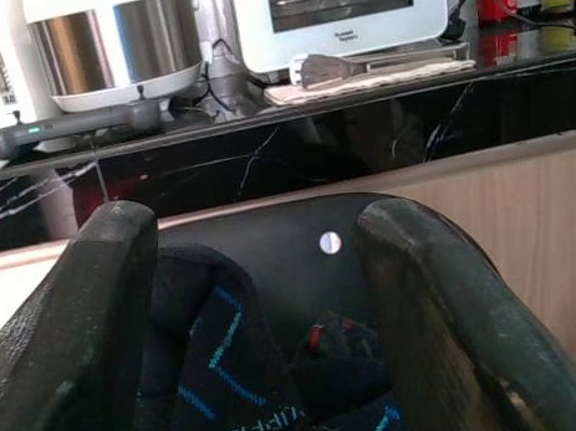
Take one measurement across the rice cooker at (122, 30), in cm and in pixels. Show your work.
True span: about 21.8 cm
Edge pixels: (37, 46), (195, 18)
Span in the image = sqrt((195 - 37)^2 + (46 - 18)^2) = 160 px
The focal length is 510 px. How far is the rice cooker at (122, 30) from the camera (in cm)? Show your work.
Depth = focal length * true span / span in the image = 510 * 21.8 / 160 = 69.5 cm
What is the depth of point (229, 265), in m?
0.196
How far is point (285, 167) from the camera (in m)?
0.532
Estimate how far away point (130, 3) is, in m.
0.628
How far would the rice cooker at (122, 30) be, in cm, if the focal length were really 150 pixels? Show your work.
Depth = focal length * true span / span in the image = 150 * 21.8 / 160 = 20.4 cm
